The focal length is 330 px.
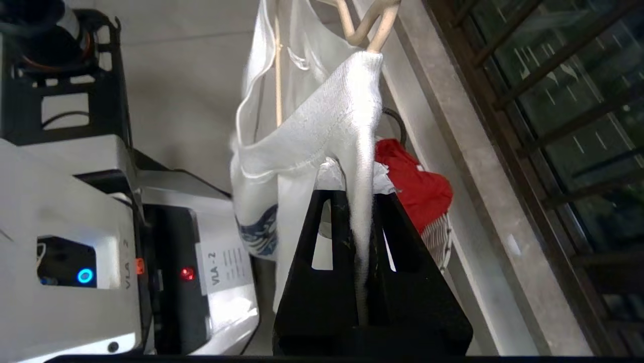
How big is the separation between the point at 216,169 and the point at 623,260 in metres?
1.129

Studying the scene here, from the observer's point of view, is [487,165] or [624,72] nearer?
[624,72]

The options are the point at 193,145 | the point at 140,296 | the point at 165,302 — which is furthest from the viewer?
the point at 193,145

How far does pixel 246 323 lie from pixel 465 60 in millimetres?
858

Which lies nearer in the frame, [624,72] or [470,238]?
[624,72]

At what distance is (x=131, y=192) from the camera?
1.669 feet

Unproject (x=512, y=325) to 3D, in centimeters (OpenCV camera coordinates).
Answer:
(48.4, 36.7, 82.7)

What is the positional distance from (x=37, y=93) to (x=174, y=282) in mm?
426

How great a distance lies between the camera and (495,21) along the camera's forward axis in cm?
80.0

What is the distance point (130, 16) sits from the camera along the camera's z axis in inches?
51.14

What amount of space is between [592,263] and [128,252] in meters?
0.902

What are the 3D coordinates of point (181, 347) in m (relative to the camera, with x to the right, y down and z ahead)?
(-0.291, 0.336, 0.659)

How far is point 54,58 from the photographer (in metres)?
0.512

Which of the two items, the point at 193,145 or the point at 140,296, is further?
the point at 193,145

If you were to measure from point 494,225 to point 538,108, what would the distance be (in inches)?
11.49

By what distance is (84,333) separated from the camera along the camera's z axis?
1.063 ft

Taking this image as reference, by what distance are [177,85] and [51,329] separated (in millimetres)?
1142

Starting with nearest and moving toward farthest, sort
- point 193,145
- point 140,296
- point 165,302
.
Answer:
1. point 140,296
2. point 165,302
3. point 193,145

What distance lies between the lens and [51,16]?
46.2 centimetres

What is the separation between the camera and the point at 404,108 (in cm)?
103.0

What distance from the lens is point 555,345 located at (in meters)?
0.723

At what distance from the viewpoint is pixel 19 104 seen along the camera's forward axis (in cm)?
51.2

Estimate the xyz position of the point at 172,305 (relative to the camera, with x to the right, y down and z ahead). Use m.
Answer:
(-0.321, 0.259, 0.681)
